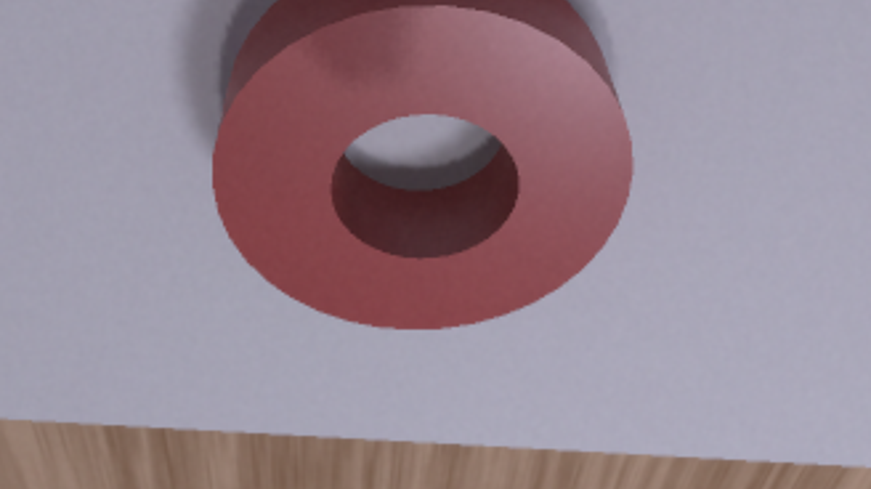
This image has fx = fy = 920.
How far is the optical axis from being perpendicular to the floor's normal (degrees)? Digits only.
46
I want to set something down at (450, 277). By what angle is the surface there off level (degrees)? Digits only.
0
